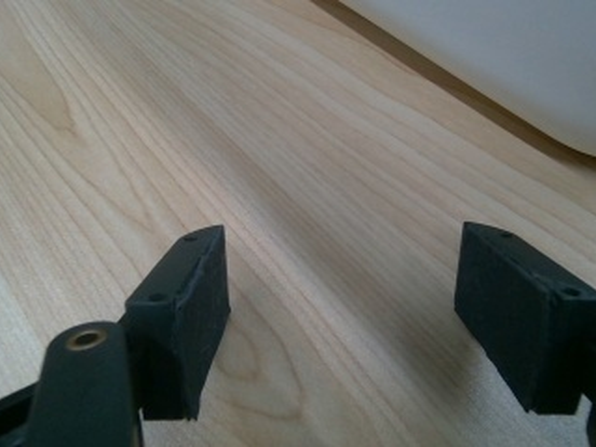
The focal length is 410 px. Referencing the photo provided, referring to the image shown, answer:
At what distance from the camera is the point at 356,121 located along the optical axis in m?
0.14

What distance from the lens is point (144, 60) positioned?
6.24 inches

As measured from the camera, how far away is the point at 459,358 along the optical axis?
98mm

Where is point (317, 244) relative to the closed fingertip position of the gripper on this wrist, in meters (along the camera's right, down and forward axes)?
(-0.006, 0.000, 0.003)

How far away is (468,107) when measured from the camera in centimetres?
14.1

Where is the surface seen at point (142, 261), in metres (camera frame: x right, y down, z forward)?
(-0.043, 0.011, 0.114)

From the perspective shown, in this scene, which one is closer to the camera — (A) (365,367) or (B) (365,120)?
(A) (365,367)

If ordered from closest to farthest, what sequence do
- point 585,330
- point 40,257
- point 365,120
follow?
1. point 585,330
2. point 40,257
3. point 365,120

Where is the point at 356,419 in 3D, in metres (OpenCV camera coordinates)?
(0.013, 0.045, 0.092)

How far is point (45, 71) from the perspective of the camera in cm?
15.6

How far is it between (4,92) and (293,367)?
146 millimetres

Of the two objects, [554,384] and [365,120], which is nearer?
[554,384]

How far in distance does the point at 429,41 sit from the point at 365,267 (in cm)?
8.0

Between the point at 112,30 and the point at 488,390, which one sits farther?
the point at 112,30

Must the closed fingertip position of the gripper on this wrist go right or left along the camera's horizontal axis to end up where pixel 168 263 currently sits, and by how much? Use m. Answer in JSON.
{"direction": "left", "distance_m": 0.035}

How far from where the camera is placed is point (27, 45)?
165 mm

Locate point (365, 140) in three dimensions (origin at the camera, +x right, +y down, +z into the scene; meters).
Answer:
(0.023, -0.028, 0.135)

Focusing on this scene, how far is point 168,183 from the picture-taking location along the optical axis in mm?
128

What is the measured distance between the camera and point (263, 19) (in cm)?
17.0

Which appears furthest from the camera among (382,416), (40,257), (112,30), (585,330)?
(112,30)

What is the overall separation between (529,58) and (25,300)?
0.501 ft

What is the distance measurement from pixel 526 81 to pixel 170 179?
11.1cm

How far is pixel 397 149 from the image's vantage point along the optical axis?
0.433 ft

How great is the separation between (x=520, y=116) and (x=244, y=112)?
9.1 cm

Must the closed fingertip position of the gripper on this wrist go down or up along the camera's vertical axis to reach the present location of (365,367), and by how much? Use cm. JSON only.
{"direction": "down", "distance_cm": 2.9}

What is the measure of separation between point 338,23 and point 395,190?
87 mm

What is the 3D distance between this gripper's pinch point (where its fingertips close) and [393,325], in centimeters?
2.5
